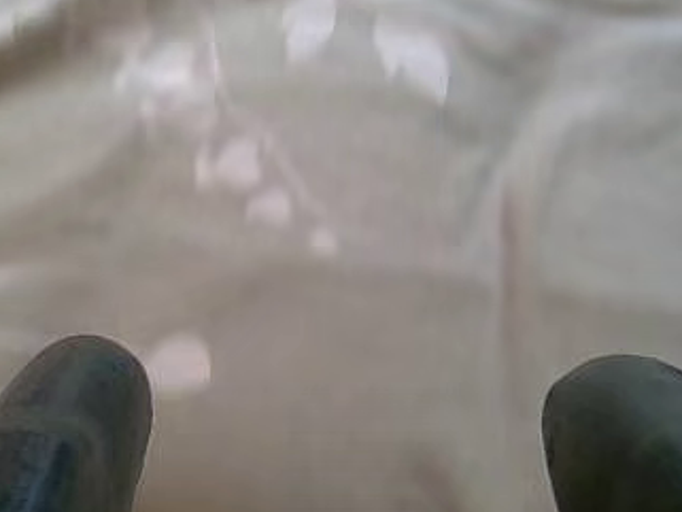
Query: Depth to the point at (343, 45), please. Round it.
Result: about 34 centimeters
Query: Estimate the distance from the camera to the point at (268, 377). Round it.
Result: about 29 centimeters
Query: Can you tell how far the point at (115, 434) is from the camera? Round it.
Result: about 9 centimeters
